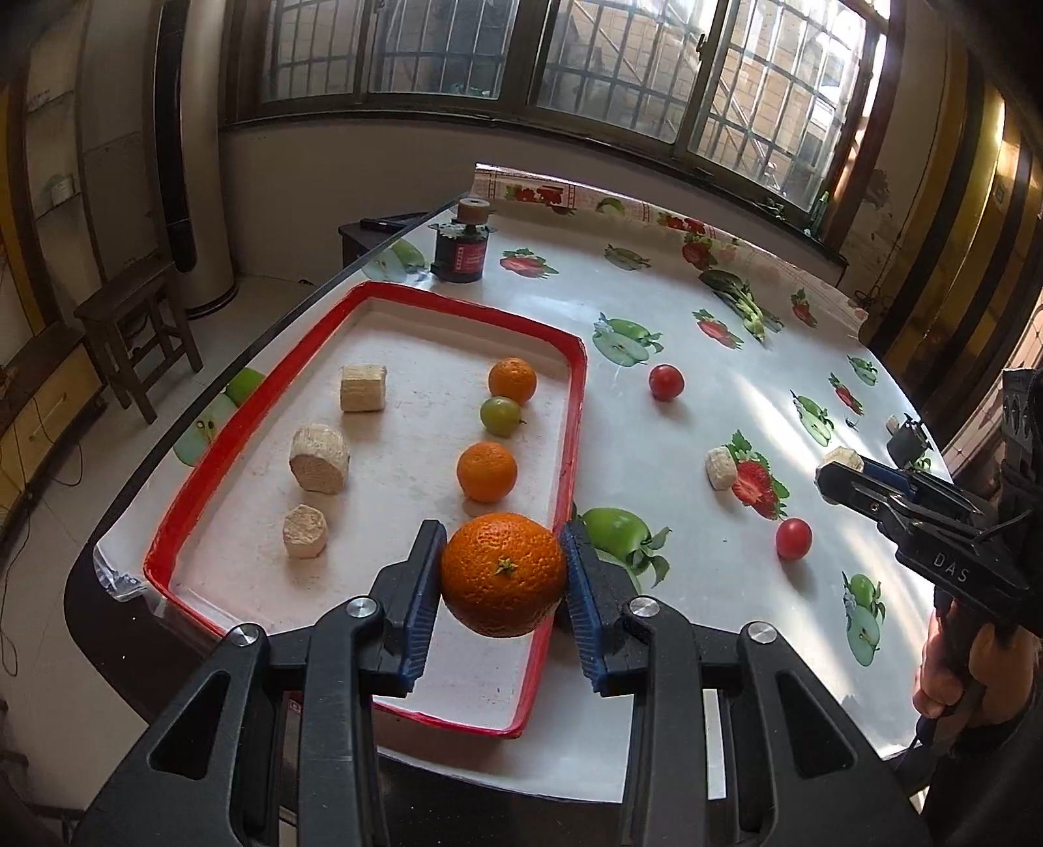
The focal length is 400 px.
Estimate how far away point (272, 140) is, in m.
1.220
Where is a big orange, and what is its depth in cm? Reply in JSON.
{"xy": [504, 574], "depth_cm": 9.6}
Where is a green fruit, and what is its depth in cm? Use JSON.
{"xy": [500, 414], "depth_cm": 26.7}
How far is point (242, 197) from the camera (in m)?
1.420
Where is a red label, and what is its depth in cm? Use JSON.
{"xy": [460, 250], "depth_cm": 39.9}
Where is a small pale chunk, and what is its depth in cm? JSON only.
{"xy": [719, 466], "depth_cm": 27.6}
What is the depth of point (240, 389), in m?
0.242
